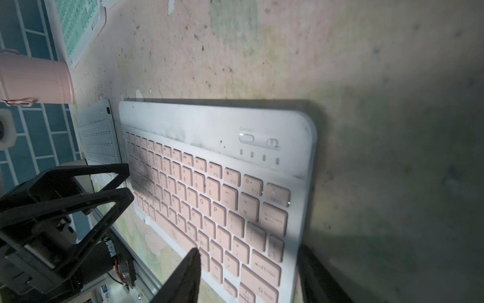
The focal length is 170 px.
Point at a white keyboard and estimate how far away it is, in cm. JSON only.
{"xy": [220, 164], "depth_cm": 11.3}
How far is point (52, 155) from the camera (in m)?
0.496
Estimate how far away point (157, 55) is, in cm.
15.1
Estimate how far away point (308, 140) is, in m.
0.077
